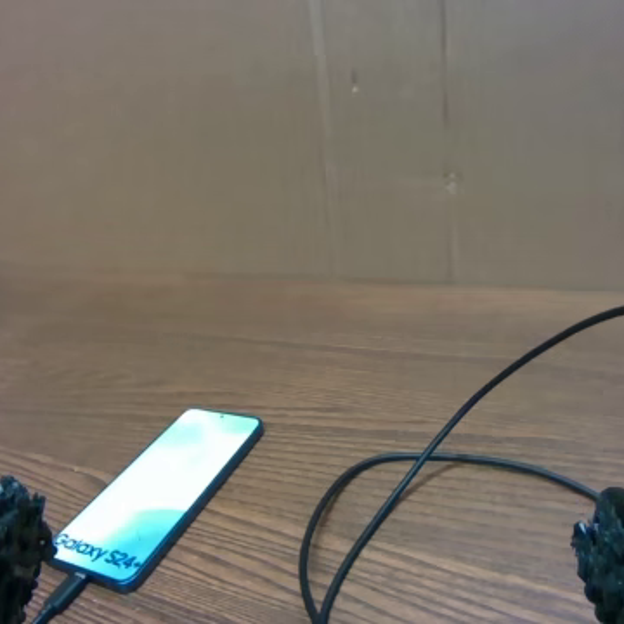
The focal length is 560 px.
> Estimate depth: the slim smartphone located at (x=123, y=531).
0.349 m, roughly.
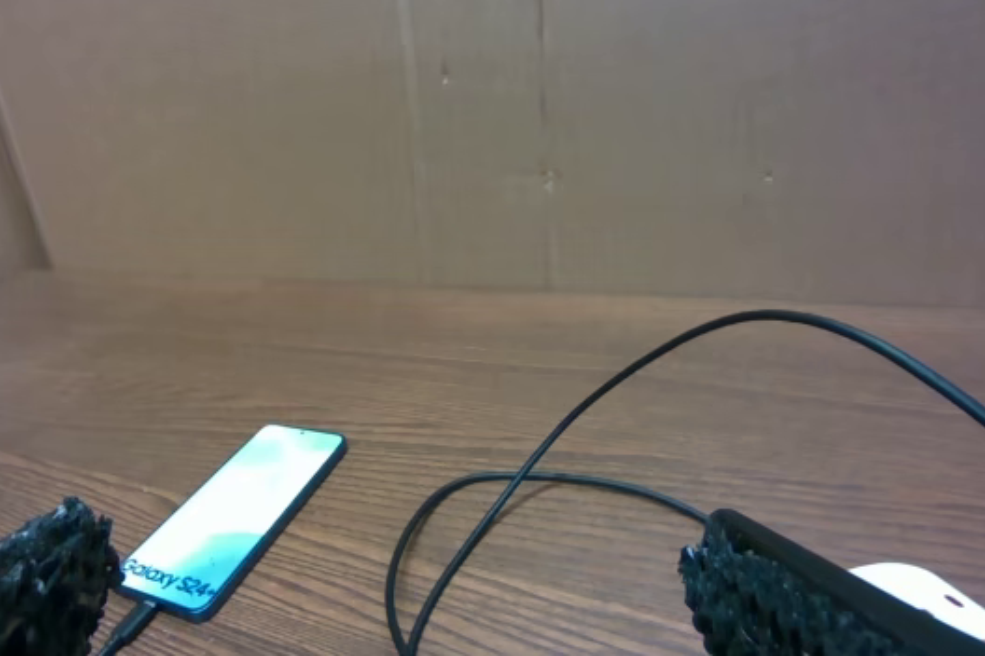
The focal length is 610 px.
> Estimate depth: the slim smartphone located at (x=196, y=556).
0.349 m, roughly.
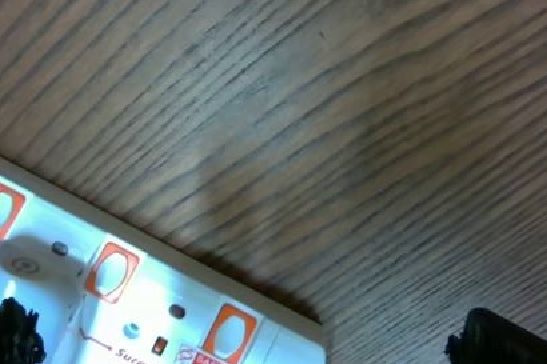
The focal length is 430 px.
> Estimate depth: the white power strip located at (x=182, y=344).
0.173 m, roughly.
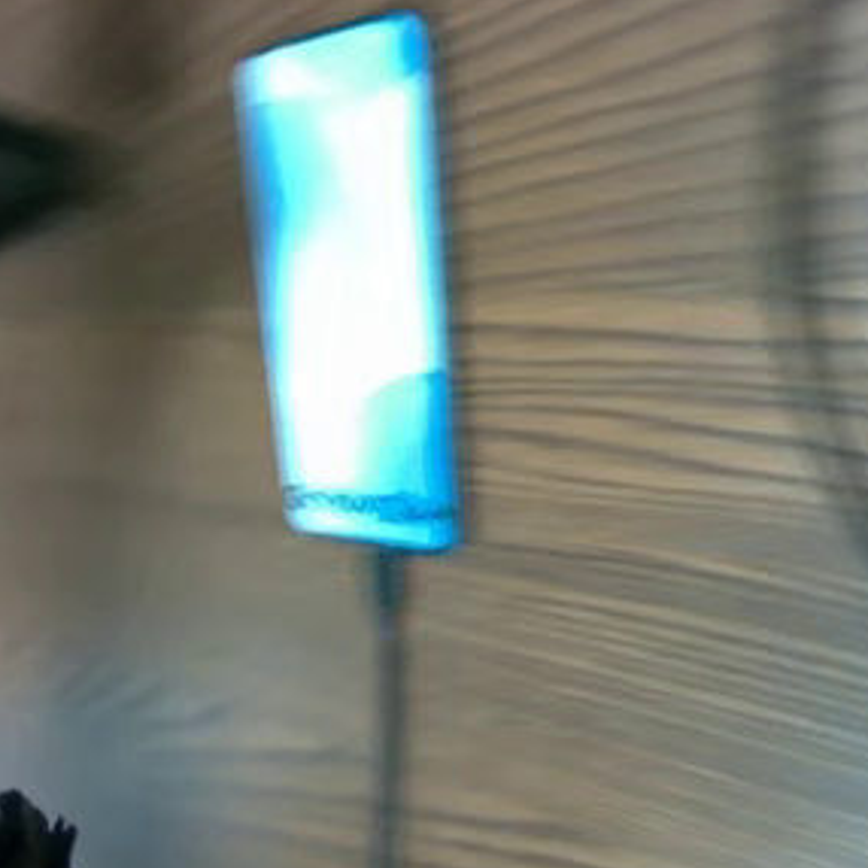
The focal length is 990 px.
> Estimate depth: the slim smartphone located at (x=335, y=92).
0.290 m, roughly.
